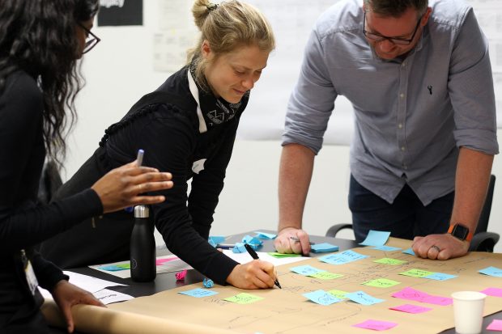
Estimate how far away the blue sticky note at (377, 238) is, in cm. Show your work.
Endpoints: (359, 243), (390, 232)
Actual size ~ 11.3 cm
Size in the image = sqrt((390 - 359)**2 + (243 - 232)**2) = 33 px
Focal length ~ 1140 px
Distance from the camera = focal length * actual size / size in the image = 1140 * 11.3 / 33 = 390.4 cm
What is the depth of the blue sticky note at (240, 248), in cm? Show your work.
Endpoints: (232, 249), (246, 250)
Actual size ~ 4.8 cm
Size in the image = sqrt((246 - 232)**2 + (250 - 249)**2) = 14 px
Distance from the camera = focal length * actual size / size in the image = 1140 * 4.8 / 14 = 390.9 cm
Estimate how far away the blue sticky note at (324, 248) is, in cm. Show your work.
Endpoints: (310, 248), (338, 246)
Actual size ~ 9.3 cm
Size in the image = sqrt((338 - 310)**2 + (248 - 246)**2) = 28 px
Distance from the camera = focal length * actual size / size in the image = 1140 * 9.3 / 28 = 378.6 cm
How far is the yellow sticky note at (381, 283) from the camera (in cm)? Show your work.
Endpoints: (365, 282), (399, 283)
Actual size ~ 10.1 cm
Size in the image = sqrt((399 - 365)**2 + (283 - 282)**2) = 34 px
Distance from the camera = focal length * actual size / size in the image = 1140 * 10.1 / 34 = 338.6 cm
